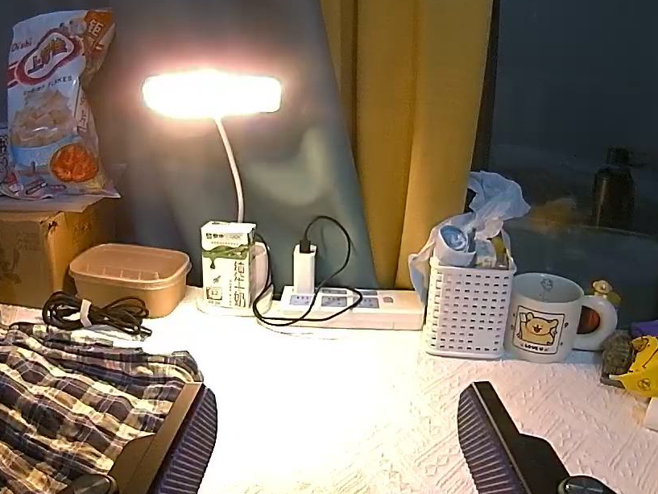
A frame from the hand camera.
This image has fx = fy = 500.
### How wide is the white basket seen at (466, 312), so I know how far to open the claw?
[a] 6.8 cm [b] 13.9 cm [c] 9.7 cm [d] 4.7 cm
[c]

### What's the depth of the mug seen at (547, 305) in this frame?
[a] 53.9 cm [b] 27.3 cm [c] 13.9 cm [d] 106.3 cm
[a]

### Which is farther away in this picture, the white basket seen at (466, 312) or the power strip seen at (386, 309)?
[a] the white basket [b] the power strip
[b]

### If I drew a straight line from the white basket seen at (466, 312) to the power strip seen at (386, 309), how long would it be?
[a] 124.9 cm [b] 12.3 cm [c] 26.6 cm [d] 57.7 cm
[b]

